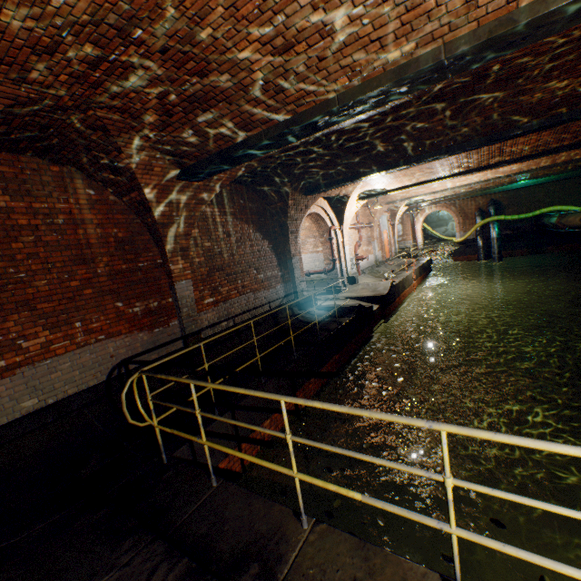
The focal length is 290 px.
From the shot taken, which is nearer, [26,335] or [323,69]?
[323,69]

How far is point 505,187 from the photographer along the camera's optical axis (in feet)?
73.2

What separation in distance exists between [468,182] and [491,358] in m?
9.72

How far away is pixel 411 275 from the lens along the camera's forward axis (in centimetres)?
1769

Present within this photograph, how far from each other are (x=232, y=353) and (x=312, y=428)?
8.65 feet

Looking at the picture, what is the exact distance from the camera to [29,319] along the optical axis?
4684mm

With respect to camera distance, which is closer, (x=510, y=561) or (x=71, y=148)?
(x=71, y=148)

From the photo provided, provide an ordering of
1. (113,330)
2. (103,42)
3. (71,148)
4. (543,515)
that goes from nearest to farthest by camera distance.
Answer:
(103,42) → (71,148) → (113,330) → (543,515)

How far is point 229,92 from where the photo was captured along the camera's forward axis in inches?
145

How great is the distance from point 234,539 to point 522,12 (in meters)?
5.65

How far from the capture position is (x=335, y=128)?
559 centimetres

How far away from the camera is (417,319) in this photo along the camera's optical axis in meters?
17.8

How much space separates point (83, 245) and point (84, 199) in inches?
34.7

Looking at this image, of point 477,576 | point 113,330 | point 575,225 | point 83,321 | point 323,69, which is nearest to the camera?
point 323,69

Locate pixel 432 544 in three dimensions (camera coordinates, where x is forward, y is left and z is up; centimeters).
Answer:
(713, -349, -623)

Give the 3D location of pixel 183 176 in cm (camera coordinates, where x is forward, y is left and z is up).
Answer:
(570, 209, 224)

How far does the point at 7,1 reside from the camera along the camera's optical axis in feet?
7.25

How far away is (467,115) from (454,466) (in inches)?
396

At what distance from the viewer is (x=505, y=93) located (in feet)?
17.9

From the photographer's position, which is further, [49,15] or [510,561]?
[510,561]

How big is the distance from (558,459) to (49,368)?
13890 mm

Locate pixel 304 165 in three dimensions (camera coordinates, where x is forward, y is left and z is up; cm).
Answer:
(801, -39, 344)

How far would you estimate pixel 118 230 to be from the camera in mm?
5906
